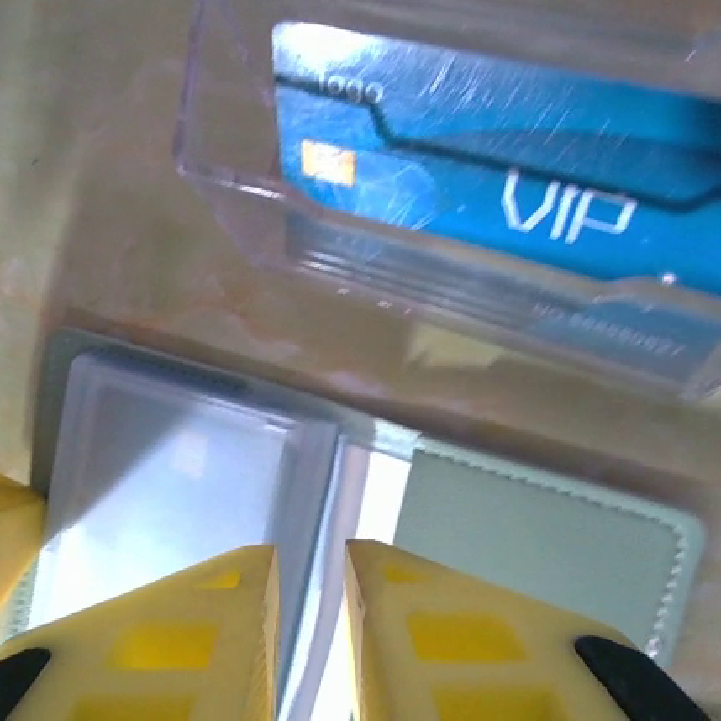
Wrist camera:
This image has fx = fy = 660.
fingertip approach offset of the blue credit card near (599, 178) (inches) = 1.3
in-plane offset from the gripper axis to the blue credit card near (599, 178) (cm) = right by 4.5 / up by 4.9
